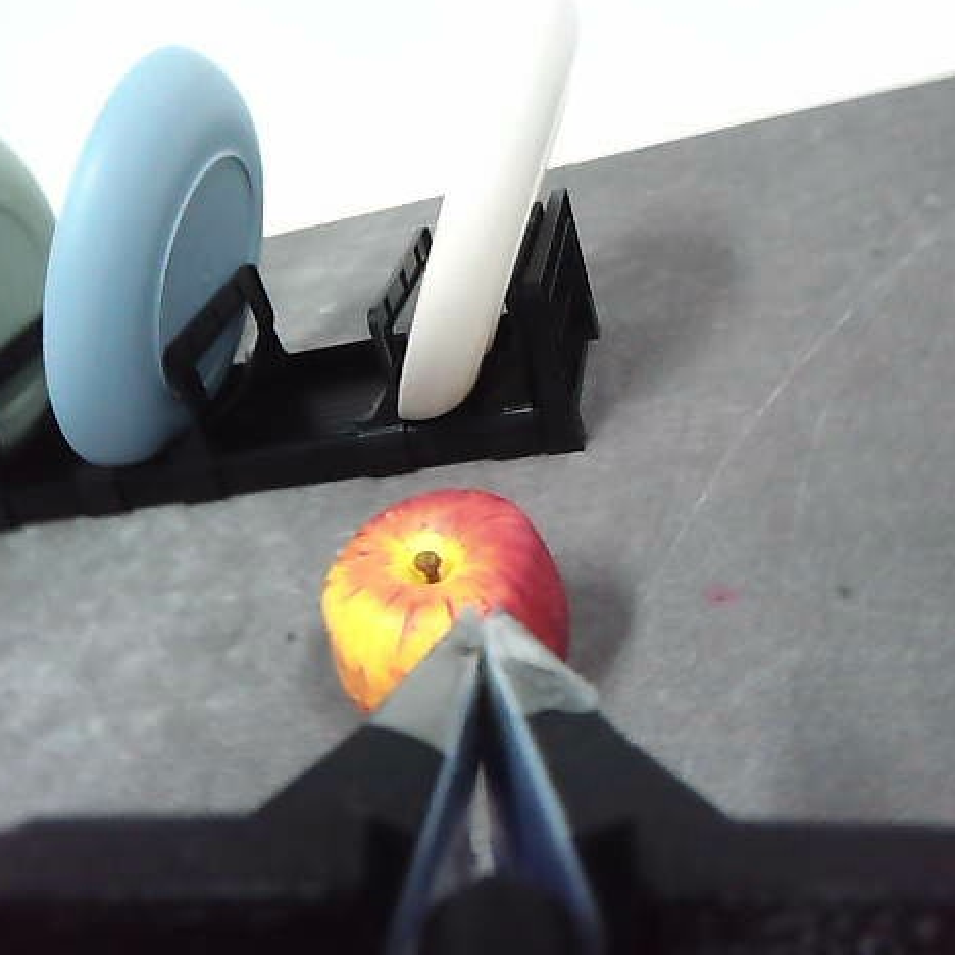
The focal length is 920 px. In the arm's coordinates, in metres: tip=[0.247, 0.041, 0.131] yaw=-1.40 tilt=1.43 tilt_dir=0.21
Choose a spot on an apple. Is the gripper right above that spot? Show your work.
Apple: at (429, 590)
Where the gripper would land: below the picture
Error right in the picture ≈ -0.029 m
Error up in the picture ≈ 0.095 m
Picture right, in the arm's axes = (cos(yaw), sin(yaw)) = (cos(-1.40), sin(-1.40)) = (0.170, -0.985)
Picture up, in the arm's axes = (-sin(yaw), cos(yaw)) = (0.985, 0.170)
Move = error right × picture right + error up × picture up = -0.029 × (0.170, -0.985) + 0.095 × (0.985, 0.170) = (0.089, 0.045) m
Target = tip + move = (0.247, 0.041) + (0.089, 0.045) = (0.336, 0.086) m
Length of the move = √(0.089² + 0.045²) = 0.100 m
Lined up (within 0.02 m)? 0.100 ≥ 0.02, so no
